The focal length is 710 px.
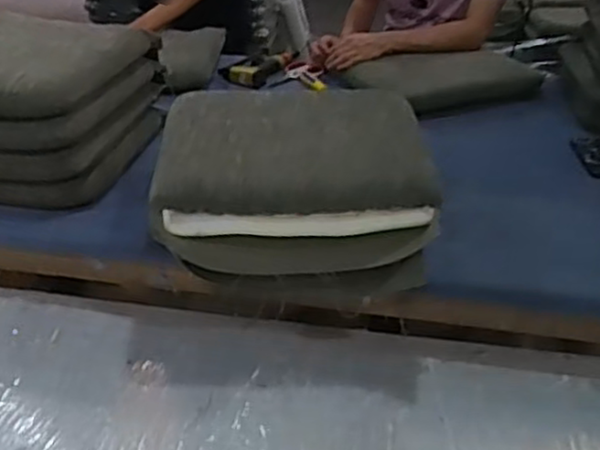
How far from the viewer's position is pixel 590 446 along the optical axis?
1045 mm

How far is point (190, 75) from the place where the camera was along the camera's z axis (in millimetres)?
1762

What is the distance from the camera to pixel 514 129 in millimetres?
1565

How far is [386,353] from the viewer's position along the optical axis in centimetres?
121.6

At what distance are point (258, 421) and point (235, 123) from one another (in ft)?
1.59

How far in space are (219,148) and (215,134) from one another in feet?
0.15

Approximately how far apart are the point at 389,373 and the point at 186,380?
0.33m

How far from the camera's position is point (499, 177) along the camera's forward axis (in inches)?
55.38

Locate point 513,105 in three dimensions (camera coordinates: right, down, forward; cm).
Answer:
(49.3, -27.6, 167.8)

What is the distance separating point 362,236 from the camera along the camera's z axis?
1.06m

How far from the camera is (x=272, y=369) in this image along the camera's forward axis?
3.810 feet

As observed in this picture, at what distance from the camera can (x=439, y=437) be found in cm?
106.1

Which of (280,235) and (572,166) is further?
(572,166)

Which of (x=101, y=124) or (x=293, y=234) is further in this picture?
(x=101, y=124)

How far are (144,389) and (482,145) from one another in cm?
84.2

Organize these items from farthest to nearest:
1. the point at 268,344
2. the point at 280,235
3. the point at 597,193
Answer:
the point at 597,193, the point at 268,344, the point at 280,235

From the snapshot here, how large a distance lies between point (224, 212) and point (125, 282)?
1.210 feet

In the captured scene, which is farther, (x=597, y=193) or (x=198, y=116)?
(x=597, y=193)

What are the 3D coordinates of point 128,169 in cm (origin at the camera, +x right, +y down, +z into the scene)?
(-34.8, -11.2, 143.7)

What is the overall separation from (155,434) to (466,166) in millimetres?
794

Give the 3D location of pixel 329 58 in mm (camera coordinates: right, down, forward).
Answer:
(76, -430, 1855)

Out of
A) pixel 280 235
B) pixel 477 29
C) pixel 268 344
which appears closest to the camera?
pixel 280 235

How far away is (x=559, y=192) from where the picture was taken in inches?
53.66
